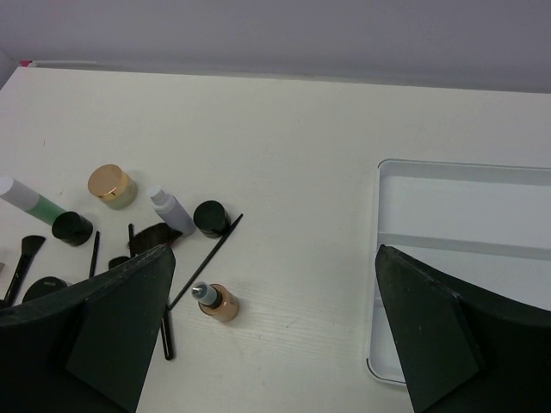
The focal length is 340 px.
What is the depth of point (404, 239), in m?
0.425
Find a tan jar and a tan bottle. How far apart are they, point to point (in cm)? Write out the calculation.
Tan jar: at (110, 184), depth ≈ 49.3 cm
Tan bottle: at (216, 303), depth ≈ 37.1 cm
Difference across the image ≈ 22.3 cm
Depth difference = 49.3 − 37.1 = 12.2 cm
Straight-line distance = √(difference across the image² + depth difference²) = √(22.3² + 12.2²) = 25.4 cm
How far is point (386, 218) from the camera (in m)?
0.446
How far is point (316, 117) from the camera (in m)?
0.547
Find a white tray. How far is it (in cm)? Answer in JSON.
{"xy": [465, 249], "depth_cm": 41.1}
